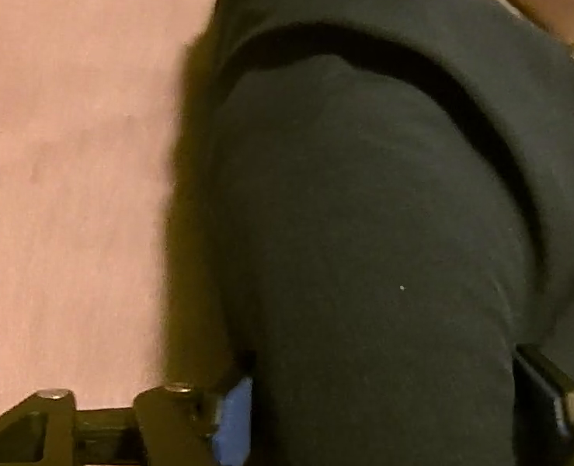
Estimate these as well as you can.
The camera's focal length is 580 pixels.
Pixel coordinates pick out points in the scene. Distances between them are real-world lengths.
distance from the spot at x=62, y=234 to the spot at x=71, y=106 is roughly 2.3 inches
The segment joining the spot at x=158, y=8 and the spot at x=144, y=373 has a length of 7.3 inches.
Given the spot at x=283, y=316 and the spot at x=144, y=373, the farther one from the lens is the spot at x=144, y=373.
